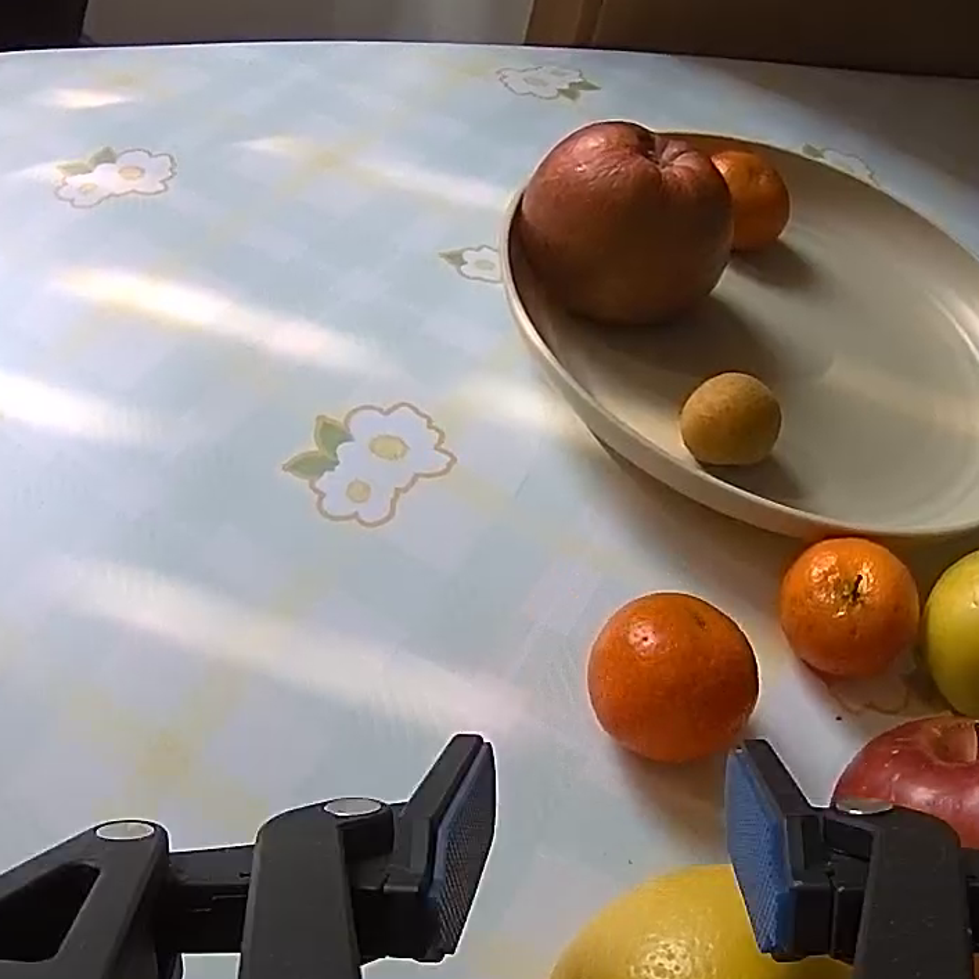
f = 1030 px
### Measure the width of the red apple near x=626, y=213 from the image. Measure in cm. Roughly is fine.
6 cm.

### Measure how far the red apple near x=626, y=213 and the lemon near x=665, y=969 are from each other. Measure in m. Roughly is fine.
0.20 m.

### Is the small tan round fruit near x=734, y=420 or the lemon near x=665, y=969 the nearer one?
The lemon.

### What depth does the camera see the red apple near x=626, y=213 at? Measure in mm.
281 mm.

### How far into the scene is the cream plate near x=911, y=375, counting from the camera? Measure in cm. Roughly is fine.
33 cm.

